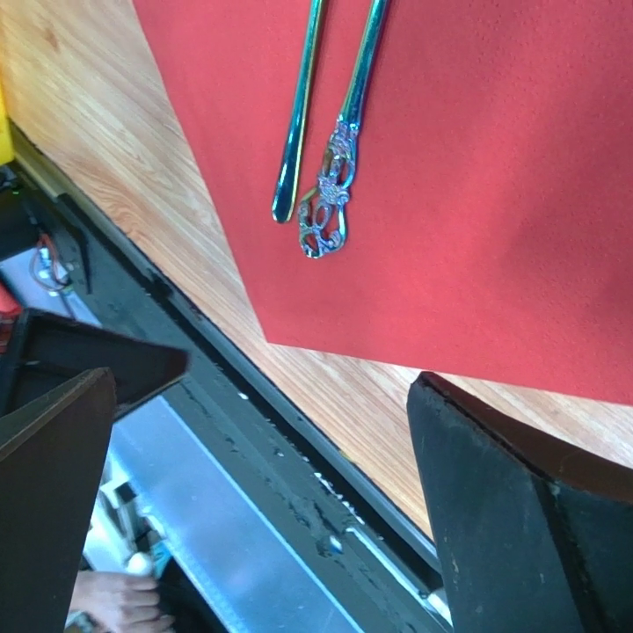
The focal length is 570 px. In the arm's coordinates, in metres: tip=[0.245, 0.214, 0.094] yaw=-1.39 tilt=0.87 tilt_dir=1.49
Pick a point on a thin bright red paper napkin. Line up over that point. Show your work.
Thin bright red paper napkin: at (499, 278)
Spot straight below the gripper: (443, 261)
Gap right in the picture ≈ 0.020 m
Gap up in the picture ≈ 0.003 m
Picture right, in the arm's axes = (cos(yaw), sin(yaw)) = (cos(-1.39), sin(-1.39)) = (0.180, -0.984)
Picture up, in the arm's axes = (-sin(yaw), cos(yaw)) = (0.984, 0.180)
Move = gap right × picture right + gap up × picture up = 0.020 × (0.180, -0.984) + 0.003 × (0.984, 0.180) = (0.007, -0.019) m
New position = tip + move = (0.245, 0.214) + (0.007, -0.019) = (0.252, 0.195) m
Distance to move = √(0.007² + (-0.019)²) = 0.02025 m
Already lined up (within 0.02 m)? 0.02025 ≥ 0.02, so no
